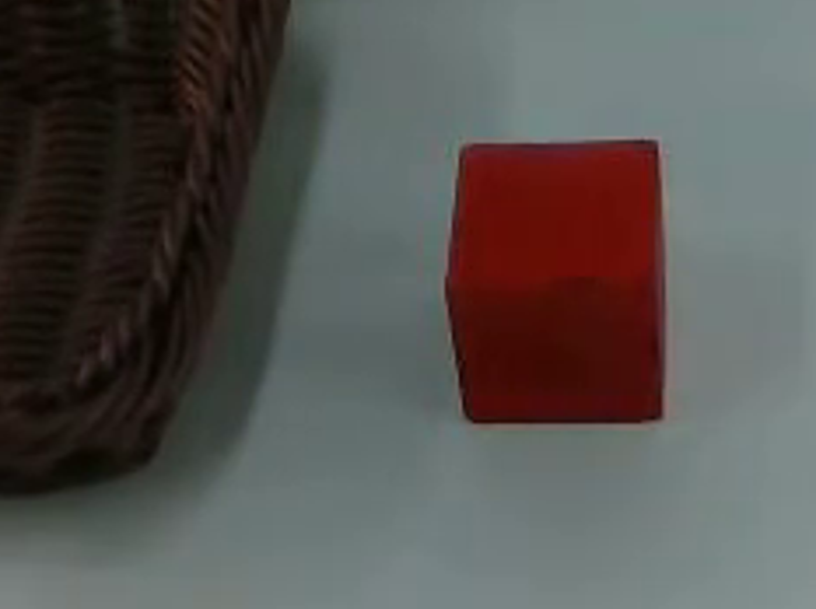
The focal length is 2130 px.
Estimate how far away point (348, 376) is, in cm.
53.3
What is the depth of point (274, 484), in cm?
51.1
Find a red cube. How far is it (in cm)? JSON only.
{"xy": [562, 281], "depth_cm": 48.2}
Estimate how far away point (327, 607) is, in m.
0.486
